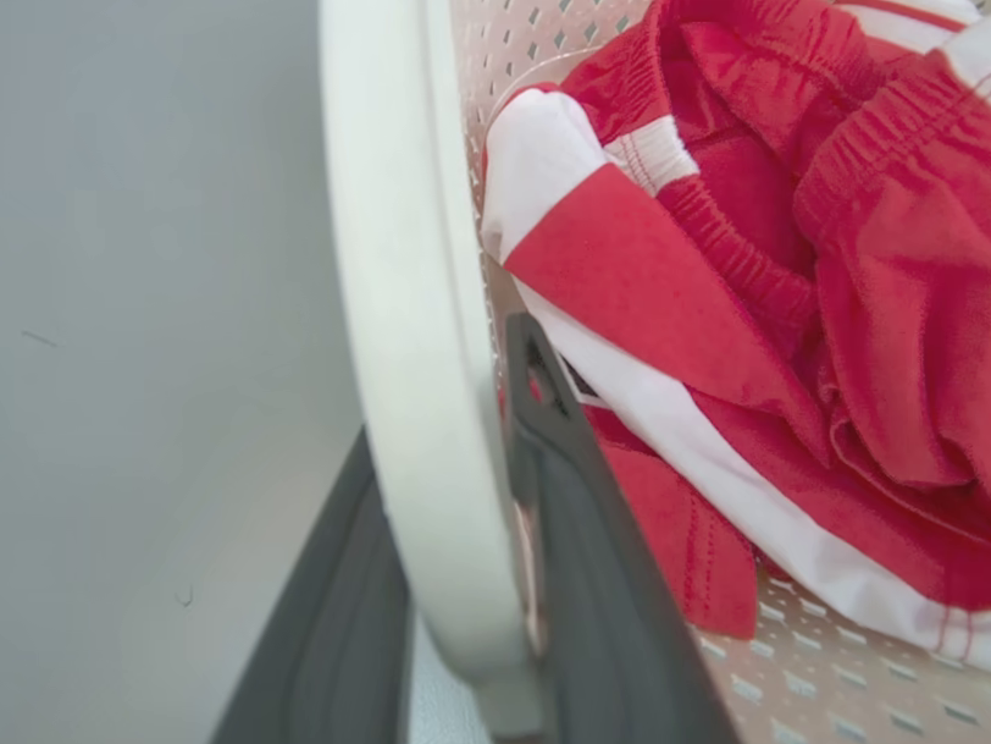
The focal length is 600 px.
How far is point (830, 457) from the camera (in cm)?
14.5
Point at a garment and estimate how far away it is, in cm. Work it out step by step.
Pixel: (779, 230)
Opposite edges: (824, 599), (844, 12)
Span in pixels = √((844 - 824)² + (599 - 12)²) = 587 px
Actual span ≈ 14.1 cm
Distance from the camera = focal length × actual span / span in pixels = 600 × 14.1 / 587 = 14.4 cm
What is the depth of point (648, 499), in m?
0.15
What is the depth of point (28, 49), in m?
0.22
